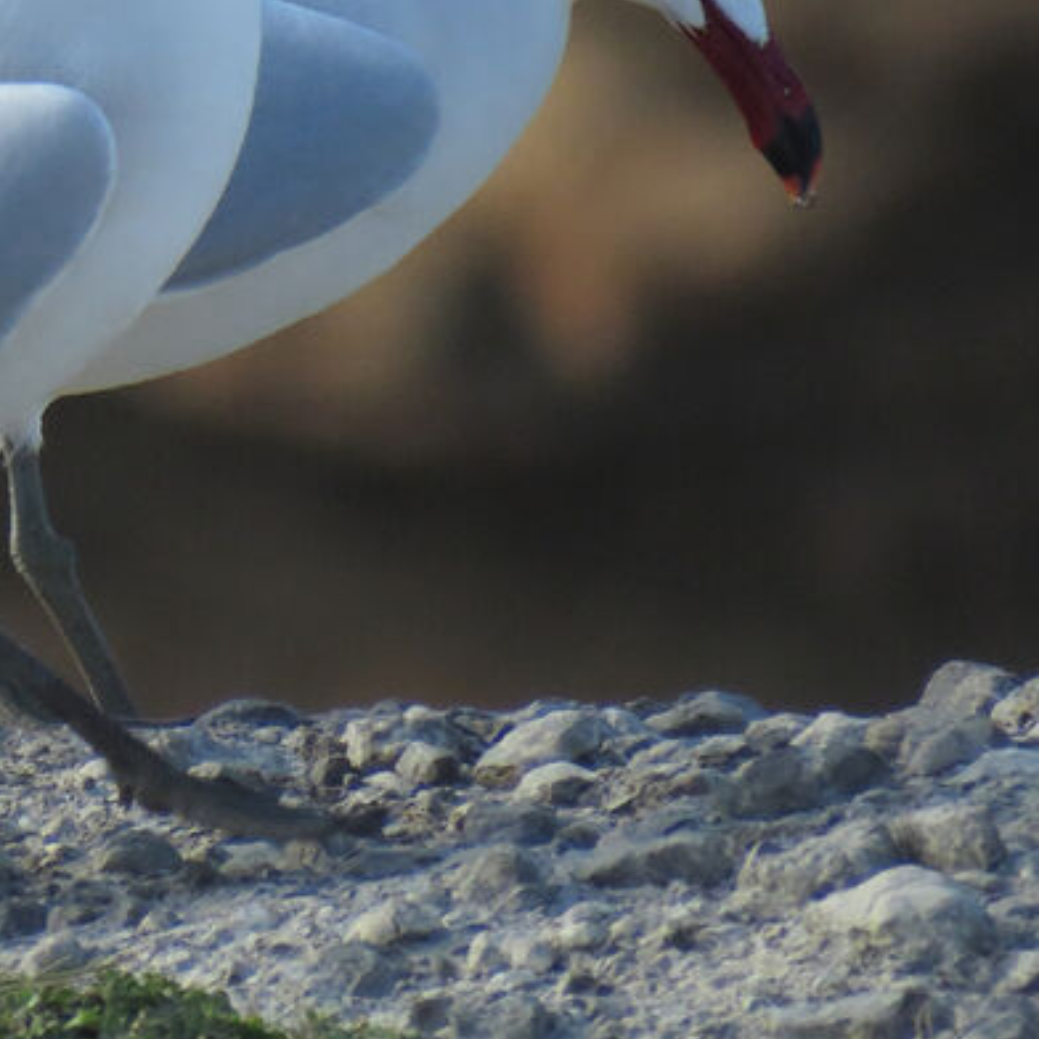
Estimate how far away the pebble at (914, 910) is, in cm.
1034.0
